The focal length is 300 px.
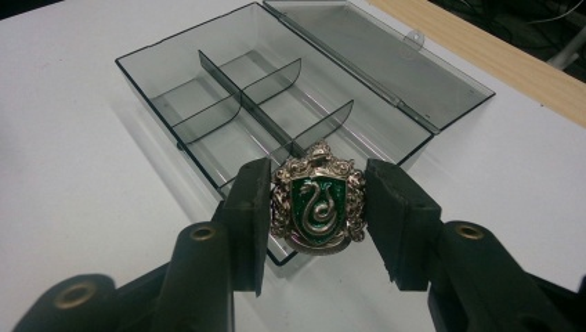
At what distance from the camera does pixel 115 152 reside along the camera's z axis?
0.22m

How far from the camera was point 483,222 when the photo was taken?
0.20 metres

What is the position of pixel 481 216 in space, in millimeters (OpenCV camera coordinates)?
(126, 34, 200)

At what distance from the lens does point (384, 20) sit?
31.6cm

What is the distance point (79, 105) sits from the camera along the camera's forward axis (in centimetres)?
24.0

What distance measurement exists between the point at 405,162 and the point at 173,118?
0.572ft

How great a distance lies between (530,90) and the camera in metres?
0.27

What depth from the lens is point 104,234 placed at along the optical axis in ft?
0.61

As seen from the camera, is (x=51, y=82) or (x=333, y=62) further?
(x=51, y=82)

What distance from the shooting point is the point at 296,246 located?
0.290ft

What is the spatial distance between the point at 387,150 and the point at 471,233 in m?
0.16

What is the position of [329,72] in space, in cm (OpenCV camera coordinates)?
(2.8, -7.1, 23.0)

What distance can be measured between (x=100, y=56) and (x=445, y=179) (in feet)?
1.02

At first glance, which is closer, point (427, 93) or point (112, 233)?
point (112, 233)

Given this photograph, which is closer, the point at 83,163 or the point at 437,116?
the point at 83,163

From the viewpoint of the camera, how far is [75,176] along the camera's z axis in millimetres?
206

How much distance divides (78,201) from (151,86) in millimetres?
99

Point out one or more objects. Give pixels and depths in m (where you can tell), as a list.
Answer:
- silver crest badge [318, 202]: 0.086 m
- clear smoked-plastic organiser box [228, 111]
